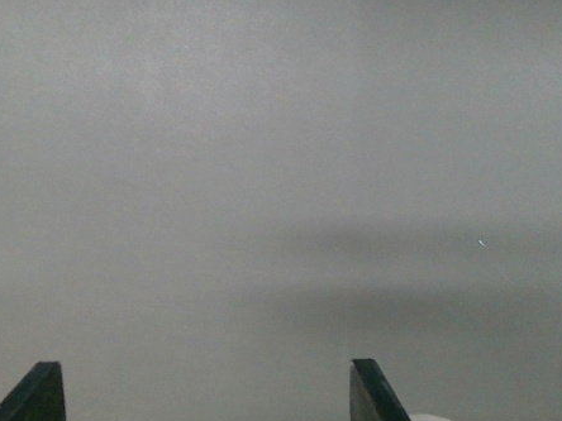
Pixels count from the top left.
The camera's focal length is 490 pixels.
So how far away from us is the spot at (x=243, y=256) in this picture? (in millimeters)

532

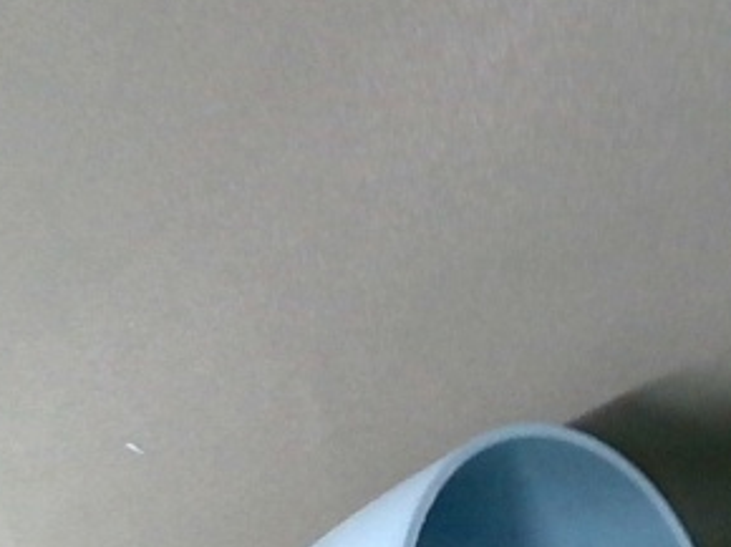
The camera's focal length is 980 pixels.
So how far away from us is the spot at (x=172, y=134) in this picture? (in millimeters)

277

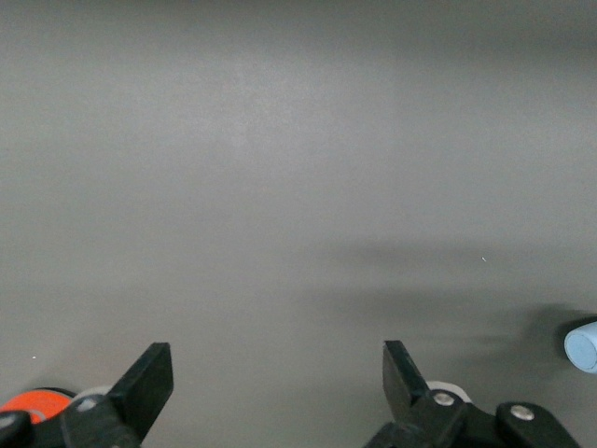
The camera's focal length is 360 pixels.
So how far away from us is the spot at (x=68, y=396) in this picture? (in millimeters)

595

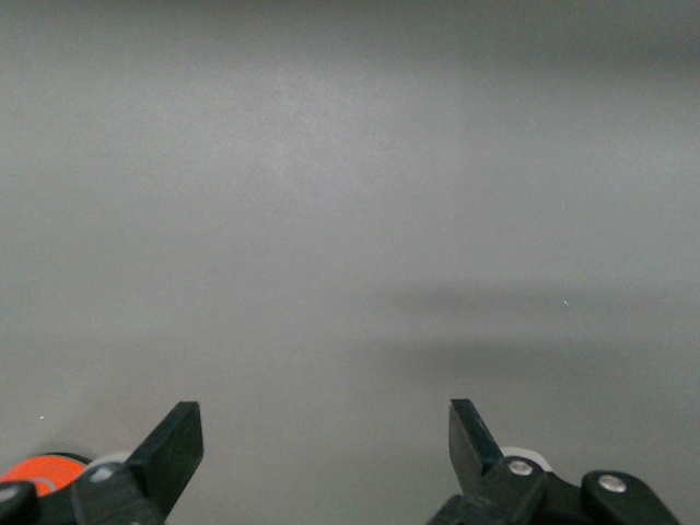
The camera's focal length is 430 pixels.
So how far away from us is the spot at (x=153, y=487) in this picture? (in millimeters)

117

